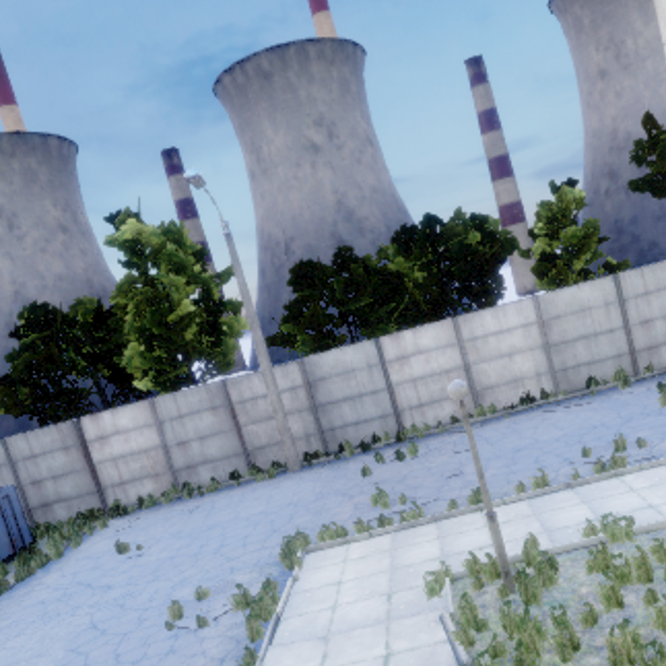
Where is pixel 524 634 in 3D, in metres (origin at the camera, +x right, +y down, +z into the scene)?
(2.50, 3.92, 8.15)

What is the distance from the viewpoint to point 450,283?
30.6m

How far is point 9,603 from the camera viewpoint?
17239mm

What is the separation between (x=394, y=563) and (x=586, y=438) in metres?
7.46

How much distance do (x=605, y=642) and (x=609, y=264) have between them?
21.9m

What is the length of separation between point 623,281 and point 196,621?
1803 centimetres

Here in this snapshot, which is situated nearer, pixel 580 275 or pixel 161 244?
pixel 161 244

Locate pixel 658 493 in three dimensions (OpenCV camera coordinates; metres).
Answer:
(6.29, 3.12, 12.10)

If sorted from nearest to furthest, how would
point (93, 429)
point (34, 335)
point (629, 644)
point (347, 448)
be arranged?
point (629, 644) < point (347, 448) < point (93, 429) < point (34, 335)

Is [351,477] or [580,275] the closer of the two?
[351,477]

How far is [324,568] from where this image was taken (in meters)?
13.3

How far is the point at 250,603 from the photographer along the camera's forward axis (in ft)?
38.6

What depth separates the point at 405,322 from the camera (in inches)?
1084

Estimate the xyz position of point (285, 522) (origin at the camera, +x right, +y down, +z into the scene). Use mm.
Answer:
(-1203, 5078, 17309)

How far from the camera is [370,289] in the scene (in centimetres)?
2565

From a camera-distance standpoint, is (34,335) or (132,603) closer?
(132,603)

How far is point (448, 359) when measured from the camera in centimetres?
2364

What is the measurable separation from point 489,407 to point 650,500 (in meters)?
11.3

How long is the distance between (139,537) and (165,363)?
711cm

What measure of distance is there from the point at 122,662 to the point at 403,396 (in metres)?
14.2

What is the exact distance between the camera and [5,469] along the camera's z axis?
25.6m

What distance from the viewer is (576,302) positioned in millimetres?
22906

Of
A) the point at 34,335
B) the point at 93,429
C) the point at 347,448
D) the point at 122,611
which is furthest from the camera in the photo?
the point at 34,335
